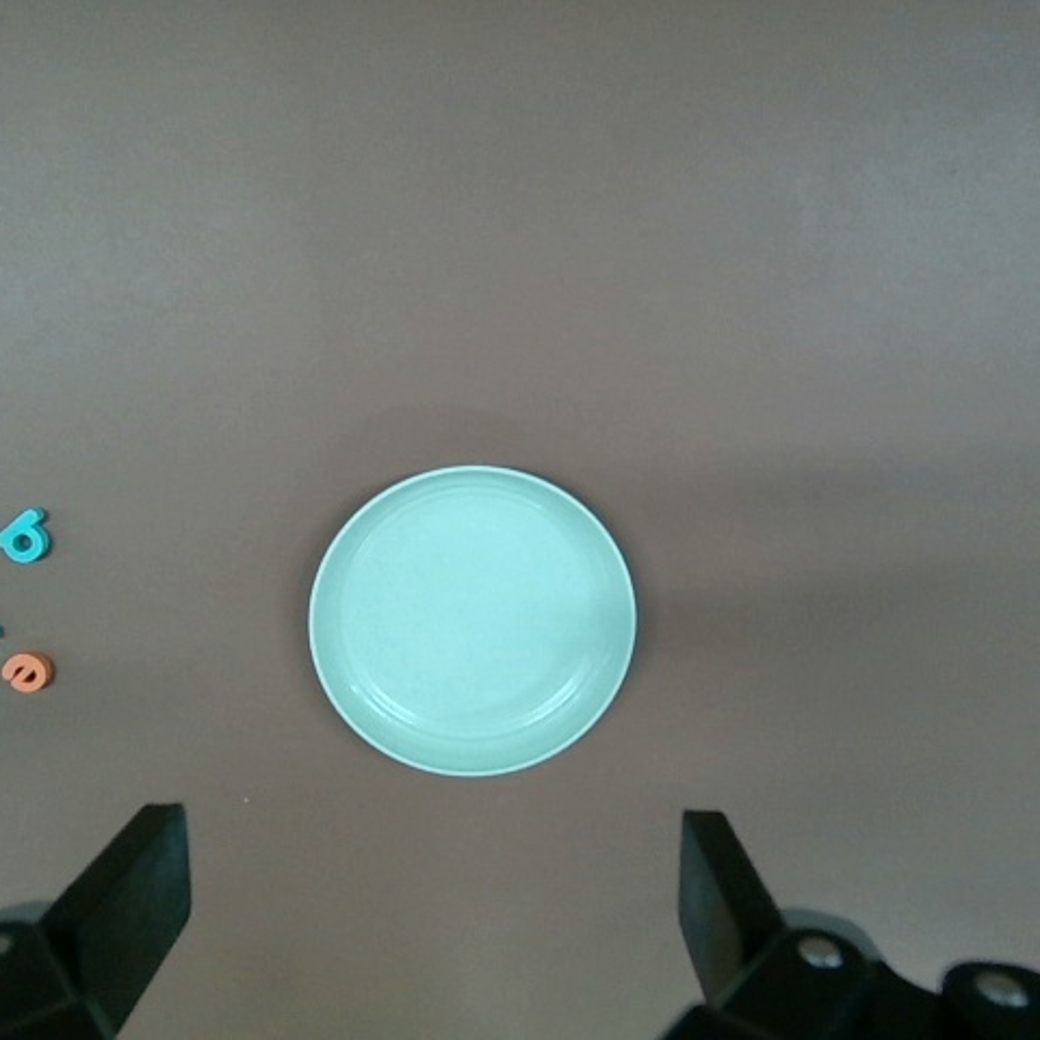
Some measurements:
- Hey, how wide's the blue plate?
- 197 mm.
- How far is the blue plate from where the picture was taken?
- 528 mm.
